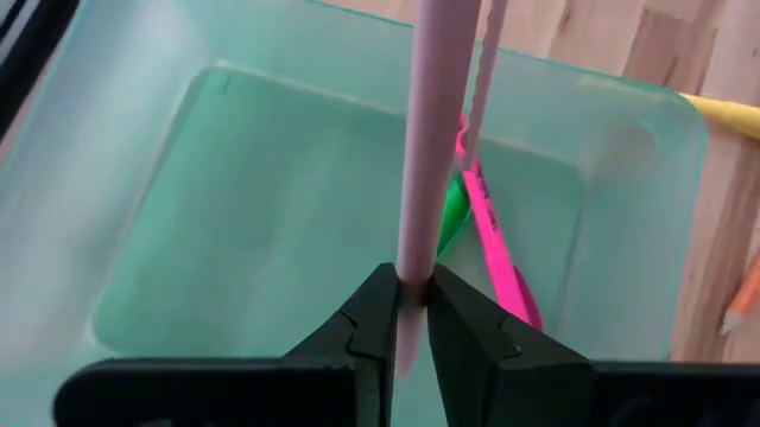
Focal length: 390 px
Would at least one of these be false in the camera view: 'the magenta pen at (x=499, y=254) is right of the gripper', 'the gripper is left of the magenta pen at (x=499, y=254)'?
no

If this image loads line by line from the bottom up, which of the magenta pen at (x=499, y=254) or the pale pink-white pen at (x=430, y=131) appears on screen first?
the magenta pen

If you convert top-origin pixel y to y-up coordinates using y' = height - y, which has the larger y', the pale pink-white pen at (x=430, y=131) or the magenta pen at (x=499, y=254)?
the pale pink-white pen

